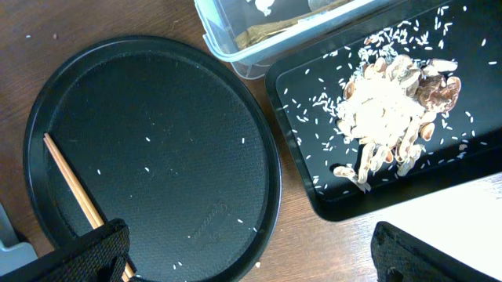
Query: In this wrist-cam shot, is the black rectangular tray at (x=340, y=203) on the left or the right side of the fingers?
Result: right
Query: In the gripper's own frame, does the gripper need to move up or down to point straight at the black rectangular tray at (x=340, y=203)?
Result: down
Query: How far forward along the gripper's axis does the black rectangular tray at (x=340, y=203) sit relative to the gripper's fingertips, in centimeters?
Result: 17.4
